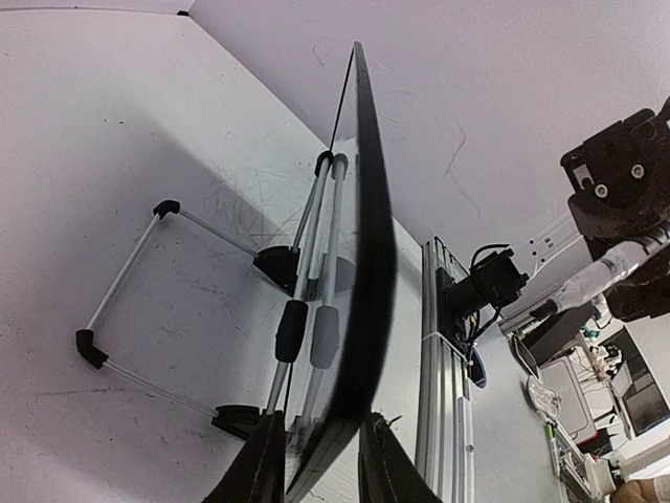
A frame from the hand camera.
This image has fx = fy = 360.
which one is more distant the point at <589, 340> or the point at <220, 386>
The point at <589, 340>, I'd say.
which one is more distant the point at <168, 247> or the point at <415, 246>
The point at <415, 246>, I'd say.
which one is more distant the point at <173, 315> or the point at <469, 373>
The point at <469, 373>, I'd say.
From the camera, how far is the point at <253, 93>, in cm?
It's about 58.5 cm away.
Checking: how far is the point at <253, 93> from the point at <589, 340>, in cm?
Close to 314.3 cm.
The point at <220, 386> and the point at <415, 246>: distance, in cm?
Approximately 54.6 cm.
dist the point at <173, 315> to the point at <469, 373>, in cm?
Estimated: 46.9 cm.
